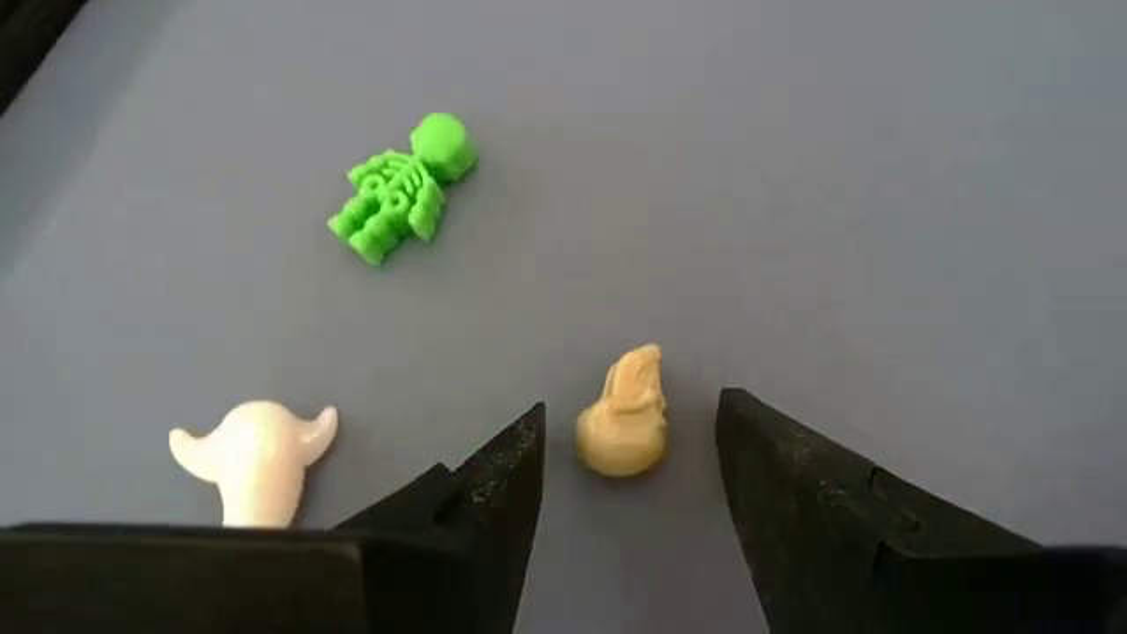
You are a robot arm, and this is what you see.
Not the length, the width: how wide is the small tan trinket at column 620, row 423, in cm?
I'd put it at 1.5 cm.
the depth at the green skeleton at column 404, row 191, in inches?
Roughly 4.6 in.
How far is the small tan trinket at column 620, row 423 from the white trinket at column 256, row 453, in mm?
They're about 64 mm apart.
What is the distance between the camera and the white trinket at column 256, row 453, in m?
Looks like 0.100 m.
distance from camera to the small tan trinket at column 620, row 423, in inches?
3.8 in from the camera.
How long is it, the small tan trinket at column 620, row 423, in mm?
22 mm end to end.
